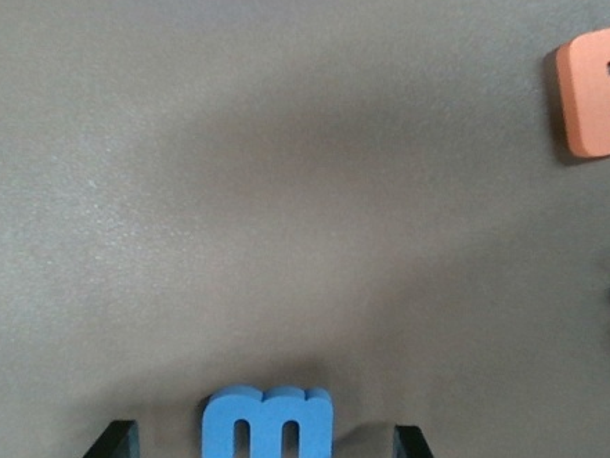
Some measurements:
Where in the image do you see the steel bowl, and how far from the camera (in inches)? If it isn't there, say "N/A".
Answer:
N/A
At which pixel can you see a blue m-shaped letter, and how far away, in inches? If it isn't there, say "N/A".
Answer:
<267, 432>, 5.8 inches
What is the direct line distance between point <39, 357> and point <364, 437> in inches?
Answer:
The actual distance between point <39, 357> and point <364, 437> is close to 3.8 inches.
